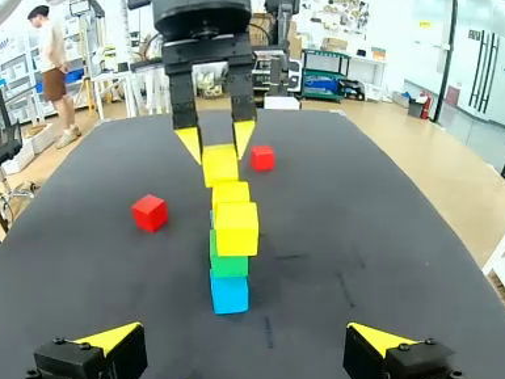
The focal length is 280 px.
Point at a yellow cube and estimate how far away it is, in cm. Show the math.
Position in the image: (236, 220)
Opposite edges: (237, 203), (237, 256)
Size in pixels = 256 - 203 = 53 px
Physical size: about 4.0 cm
Distance = focal length * physical size / size in pixels = 280 * 4.0 / 53 = 21.1 cm
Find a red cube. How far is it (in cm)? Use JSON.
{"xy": [148, 210], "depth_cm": 30.5}
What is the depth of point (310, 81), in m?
3.557
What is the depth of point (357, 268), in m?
0.285
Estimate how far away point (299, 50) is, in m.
3.252
